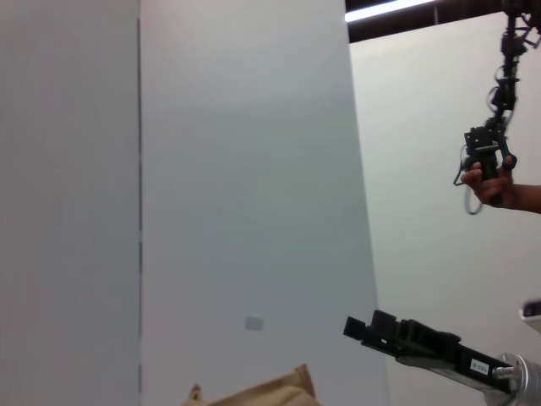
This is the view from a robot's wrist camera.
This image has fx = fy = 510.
Which is farther away in this picture, the spot at pixel (x=385, y=128) or the spot at pixel (x=481, y=282)?
Answer: the spot at pixel (x=385, y=128)
How far is the spot at pixel (x=347, y=132) from me, looking through this camera (mm)? A rough figure will do. Don't use digits.
Answer: nine hundred fifty-three millimetres
Compared with the spot at pixel (x=538, y=265), is the spot at pixel (x=314, y=113) farther from the camera? Reply YES or NO.
Answer: NO
Given 490 millimetres, is the spot at pixel (x=250, y=365) nearer the camera than that? Reply YES or NO.
Answer: NO
